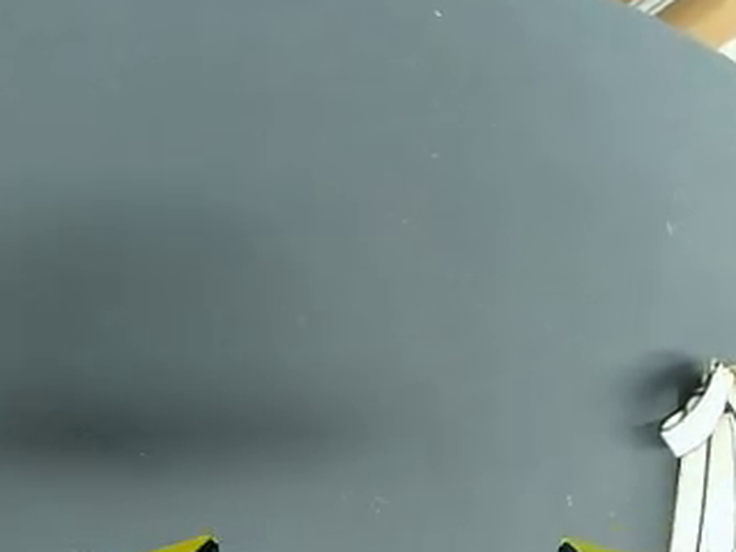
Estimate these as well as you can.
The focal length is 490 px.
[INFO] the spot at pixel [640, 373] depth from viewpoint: 10 inches
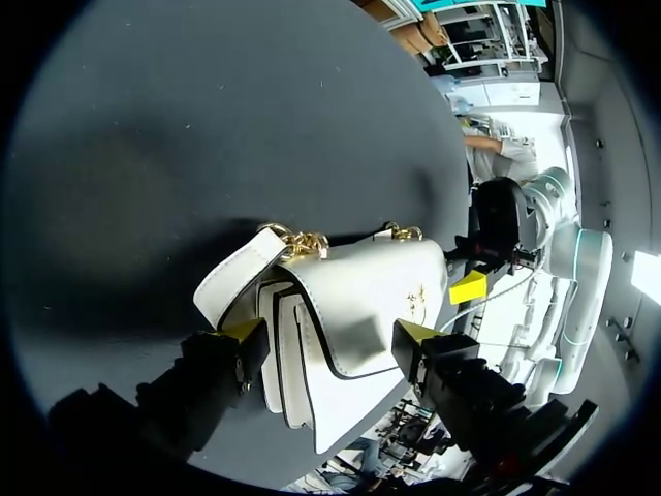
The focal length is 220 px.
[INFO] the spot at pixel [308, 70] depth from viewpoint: 5 inches
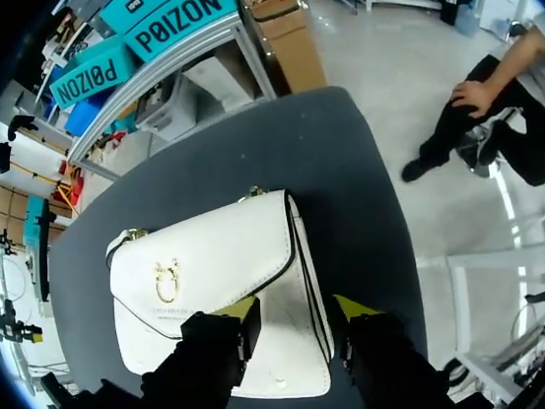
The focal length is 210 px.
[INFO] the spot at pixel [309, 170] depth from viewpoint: 7 inches
